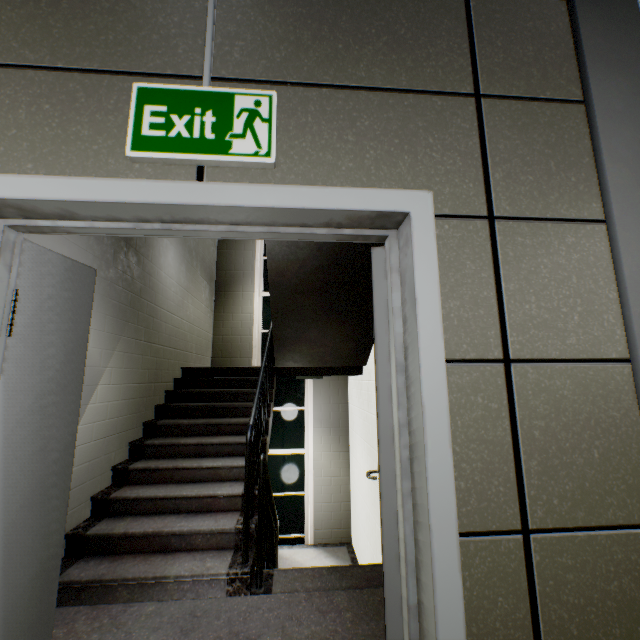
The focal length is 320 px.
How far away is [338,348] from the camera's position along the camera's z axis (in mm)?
4898

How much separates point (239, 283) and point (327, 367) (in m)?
3.13

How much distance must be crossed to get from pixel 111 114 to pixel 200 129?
1.03 feet

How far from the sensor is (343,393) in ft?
23.2

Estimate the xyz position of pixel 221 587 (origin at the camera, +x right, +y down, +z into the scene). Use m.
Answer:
(-0.72, 1.95, 2.33)

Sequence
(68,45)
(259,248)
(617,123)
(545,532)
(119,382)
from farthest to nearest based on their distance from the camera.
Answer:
1. (259,248)
2. (119,382)
3. (617,123)
4. (68,45)
5. (545,532)

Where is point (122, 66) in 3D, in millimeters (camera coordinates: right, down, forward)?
(-690, -886, 1118)

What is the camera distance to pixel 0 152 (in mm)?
1028

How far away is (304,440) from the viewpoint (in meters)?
7.02

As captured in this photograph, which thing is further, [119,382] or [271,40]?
[119,382]

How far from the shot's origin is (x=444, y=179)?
1.14 meters

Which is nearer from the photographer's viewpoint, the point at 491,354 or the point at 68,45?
the point at 491,354

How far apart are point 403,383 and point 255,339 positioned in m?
6.28

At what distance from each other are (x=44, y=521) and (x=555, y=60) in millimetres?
2718

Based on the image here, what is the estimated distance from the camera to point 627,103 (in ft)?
4.01

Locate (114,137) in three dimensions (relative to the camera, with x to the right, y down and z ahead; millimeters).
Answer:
(-686, -609, 1068)

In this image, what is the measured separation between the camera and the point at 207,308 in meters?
6.66

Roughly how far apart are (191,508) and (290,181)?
308 cm

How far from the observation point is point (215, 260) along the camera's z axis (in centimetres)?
729

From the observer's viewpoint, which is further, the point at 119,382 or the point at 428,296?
the point at 119,382

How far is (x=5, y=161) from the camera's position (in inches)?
40.3

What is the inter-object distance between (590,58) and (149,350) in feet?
14.6

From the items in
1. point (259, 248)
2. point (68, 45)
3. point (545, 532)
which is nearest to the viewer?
point (545, 532)
